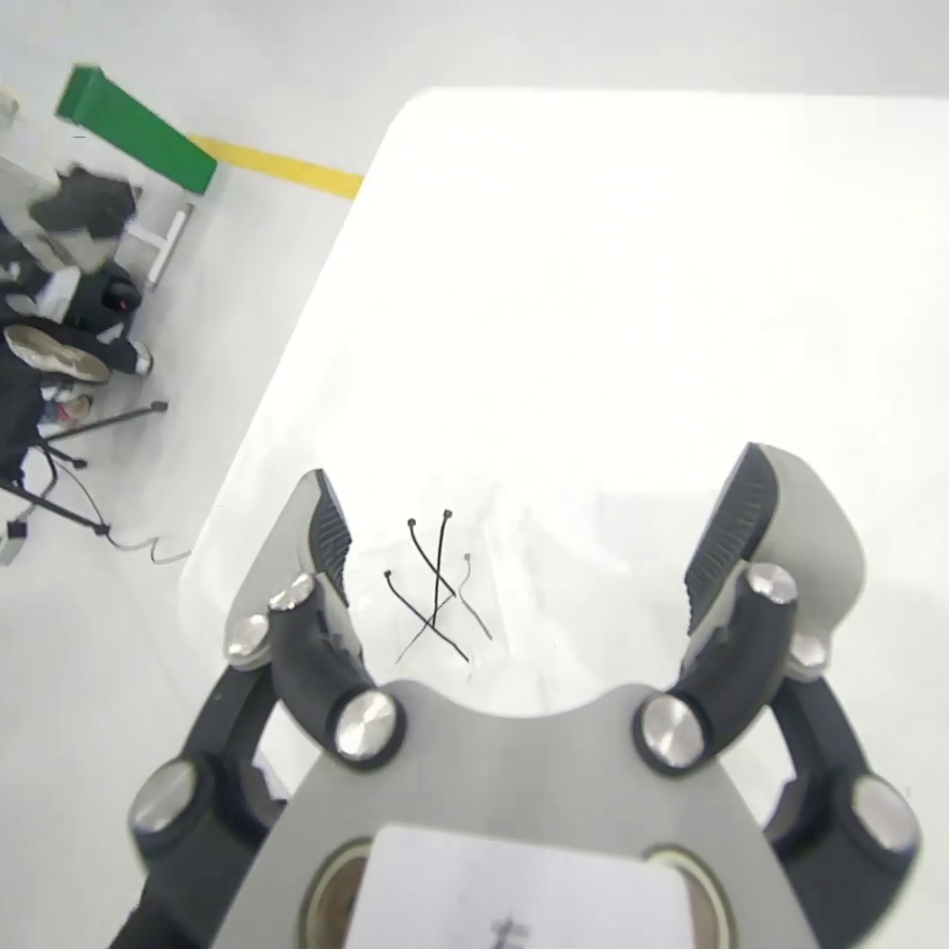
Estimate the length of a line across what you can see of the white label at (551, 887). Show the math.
Real size ≈ 3.5 cm
Opposite edges: (361, 887), (685, 887)
Apparent size = 685 − 361 = 324 px
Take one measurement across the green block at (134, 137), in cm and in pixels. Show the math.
Real size ≈ 21.0 cm
Opposite edges: (125, 153), (150, 110)
Apparent size = √((150 − 125)² + (153 − 110)²) = 50 px
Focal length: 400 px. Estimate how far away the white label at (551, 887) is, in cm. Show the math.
Depth = focal length × real size ÷ apparent size = 400 × 3.5 ÷ 324 = 4.3 cm
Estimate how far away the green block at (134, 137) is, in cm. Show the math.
Depth = focal length × real size ÷ apparent size = 400 × 21.0 ÷ 50 = 168.0 cm
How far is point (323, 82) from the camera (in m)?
1.704
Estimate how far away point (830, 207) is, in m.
0.226
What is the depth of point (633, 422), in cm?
24.9
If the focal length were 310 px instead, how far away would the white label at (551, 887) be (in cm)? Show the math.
Depth = focal length × real size ÷ apparent size = 310 × 3.5 ÷ 324 = 3.3 cm
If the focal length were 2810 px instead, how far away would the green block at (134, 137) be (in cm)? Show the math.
Depth = focal length × real size ÷ apparent size = 2810 × 21.0 ÷ 50 = 1180.2 cm
